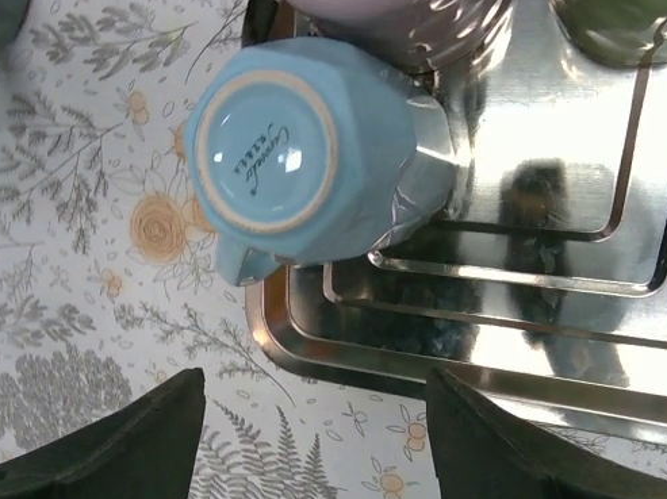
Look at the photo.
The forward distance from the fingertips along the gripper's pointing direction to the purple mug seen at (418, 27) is 108 mm.
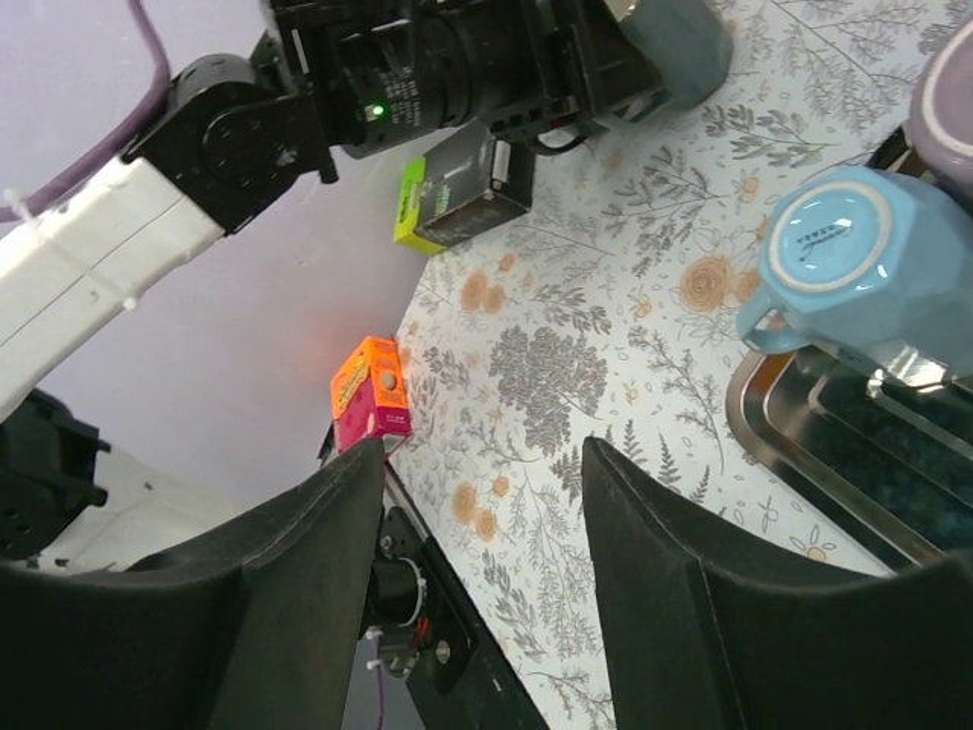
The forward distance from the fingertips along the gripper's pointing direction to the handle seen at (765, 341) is 147 mm.
